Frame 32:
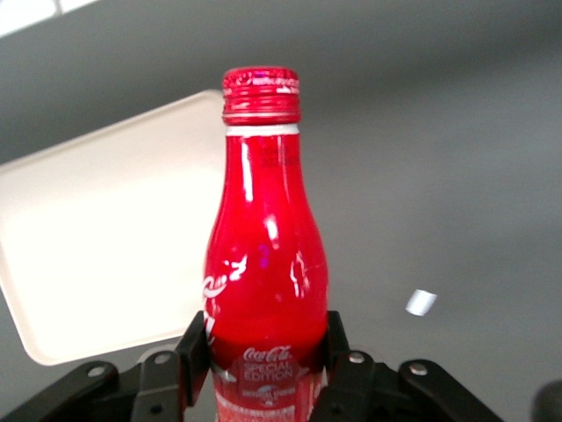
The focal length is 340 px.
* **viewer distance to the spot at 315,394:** 13 cm
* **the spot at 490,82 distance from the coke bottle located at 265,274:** 33 cm
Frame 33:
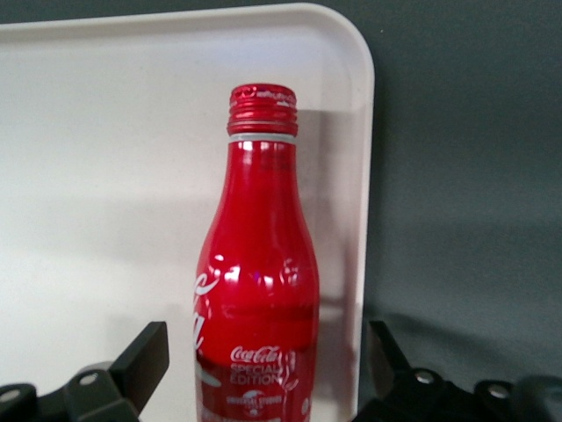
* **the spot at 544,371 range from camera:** 16 cm
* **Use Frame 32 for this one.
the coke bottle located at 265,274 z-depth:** 12 cm
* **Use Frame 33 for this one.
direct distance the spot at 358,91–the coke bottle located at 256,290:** 11 cm
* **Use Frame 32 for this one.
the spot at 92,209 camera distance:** 41 cm
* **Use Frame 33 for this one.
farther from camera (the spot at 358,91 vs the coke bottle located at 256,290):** the spot at 358,91
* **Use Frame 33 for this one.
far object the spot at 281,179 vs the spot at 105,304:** the spot at 105,304
